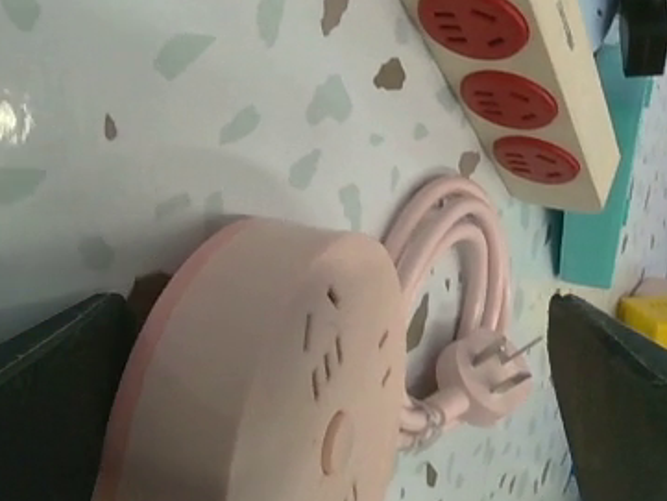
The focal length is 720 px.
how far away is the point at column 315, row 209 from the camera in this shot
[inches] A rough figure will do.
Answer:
About 8 inches from the camera.
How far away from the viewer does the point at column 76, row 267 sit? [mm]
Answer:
I'd estimate 148 millimeters.
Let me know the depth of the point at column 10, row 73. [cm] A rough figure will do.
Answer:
Depth: 13 centimeters.
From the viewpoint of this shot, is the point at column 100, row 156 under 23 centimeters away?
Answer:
yes
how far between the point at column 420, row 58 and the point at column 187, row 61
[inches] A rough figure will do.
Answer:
roughly 4 inches
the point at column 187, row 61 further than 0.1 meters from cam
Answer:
yes
